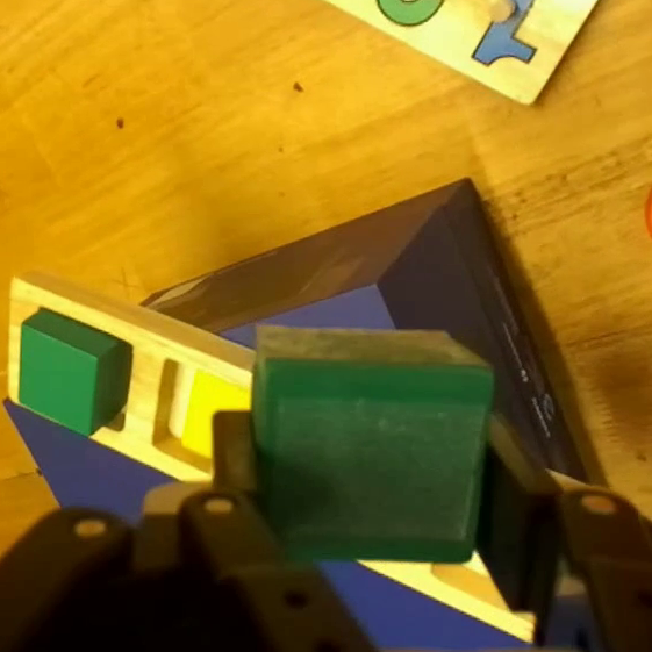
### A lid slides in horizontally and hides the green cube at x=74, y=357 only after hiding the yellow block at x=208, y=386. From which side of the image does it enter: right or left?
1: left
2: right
2

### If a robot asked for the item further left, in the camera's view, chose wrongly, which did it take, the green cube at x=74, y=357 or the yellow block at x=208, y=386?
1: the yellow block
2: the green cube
1

